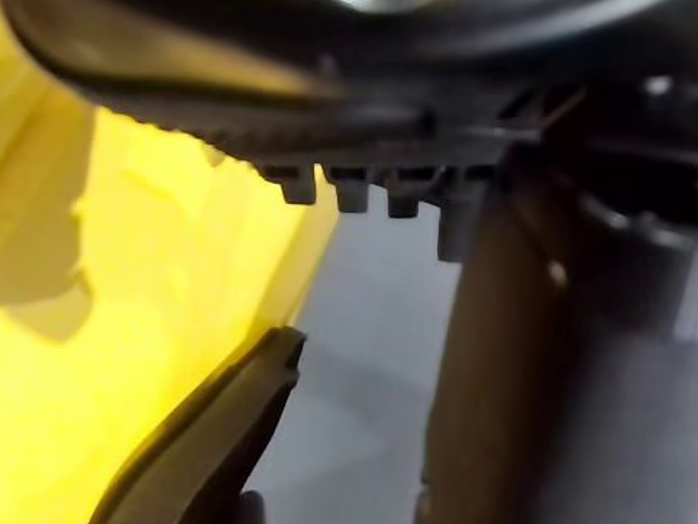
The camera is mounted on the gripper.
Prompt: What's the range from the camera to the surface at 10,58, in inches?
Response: ~4.1 in

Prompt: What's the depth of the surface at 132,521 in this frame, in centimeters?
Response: ~11.6 cm

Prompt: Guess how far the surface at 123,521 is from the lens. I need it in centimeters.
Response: ~11.9 cm

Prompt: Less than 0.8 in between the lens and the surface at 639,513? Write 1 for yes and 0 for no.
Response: 0

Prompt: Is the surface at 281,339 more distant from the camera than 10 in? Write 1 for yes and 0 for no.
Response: 0

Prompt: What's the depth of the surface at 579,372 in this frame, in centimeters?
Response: ~4.6 cm

